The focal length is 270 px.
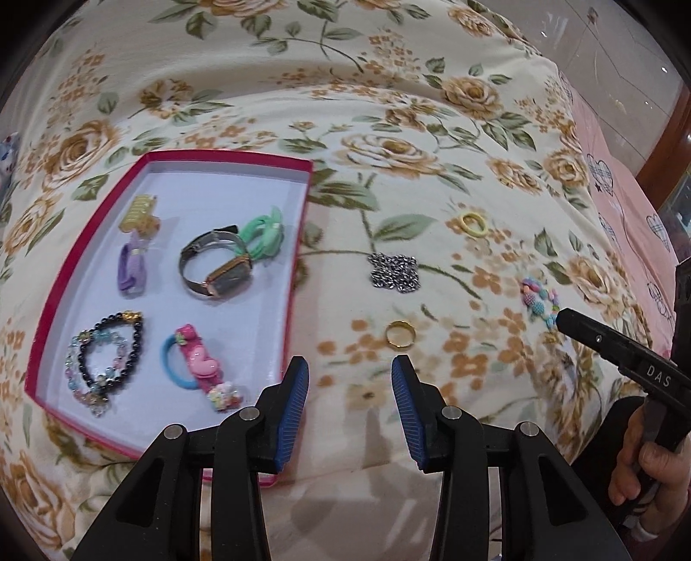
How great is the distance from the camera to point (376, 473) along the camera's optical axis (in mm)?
128

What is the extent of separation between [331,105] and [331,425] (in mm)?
473

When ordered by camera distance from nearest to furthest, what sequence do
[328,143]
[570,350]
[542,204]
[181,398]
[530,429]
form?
1. [530,429]
2. [181,398]
3. [570,350]
4. [328,143]
5. [542,204]

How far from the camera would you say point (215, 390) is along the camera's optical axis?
0.470 feet

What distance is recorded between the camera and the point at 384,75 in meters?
0.42

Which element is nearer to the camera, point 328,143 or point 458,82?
point 328,143

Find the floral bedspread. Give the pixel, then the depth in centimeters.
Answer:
(388, 86), 44.4 centimeters

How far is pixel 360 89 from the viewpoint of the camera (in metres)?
0.42

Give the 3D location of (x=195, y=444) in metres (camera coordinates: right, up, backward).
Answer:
(-0.049, -0.047, -0.064)

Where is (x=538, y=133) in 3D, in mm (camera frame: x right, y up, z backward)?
(515, 446, -488)

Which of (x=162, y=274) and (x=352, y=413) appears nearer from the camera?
(x=352, y=413)

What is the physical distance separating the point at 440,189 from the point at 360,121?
191 mm

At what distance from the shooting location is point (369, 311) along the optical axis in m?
0.20

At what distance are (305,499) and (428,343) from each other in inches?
5.50

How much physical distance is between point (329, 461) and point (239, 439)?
3.95 inches

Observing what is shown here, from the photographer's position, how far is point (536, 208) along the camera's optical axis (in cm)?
36.4

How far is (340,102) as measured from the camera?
0.39m

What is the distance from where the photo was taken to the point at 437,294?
226 millimetres
